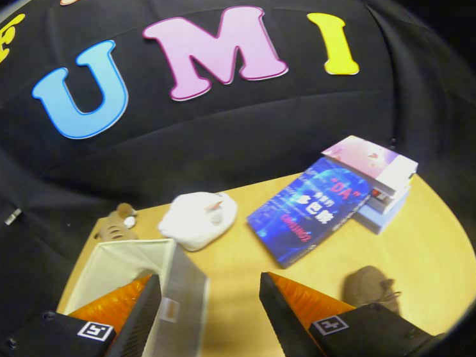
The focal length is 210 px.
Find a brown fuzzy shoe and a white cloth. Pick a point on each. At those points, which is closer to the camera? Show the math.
Brown fuzzy shoe: pixel (367, 286), depth: about 24.0 cm
White cloth: pixel (196, 222), depth: about 44.3 cm
Compare the depths: 24.0 < 44.3
Answer: brown fuzzy shoe
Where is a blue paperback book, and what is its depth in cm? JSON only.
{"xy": [316, 204], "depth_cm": 40.5}
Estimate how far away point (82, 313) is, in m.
0.079
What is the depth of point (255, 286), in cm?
37.4
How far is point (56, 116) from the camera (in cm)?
52.0
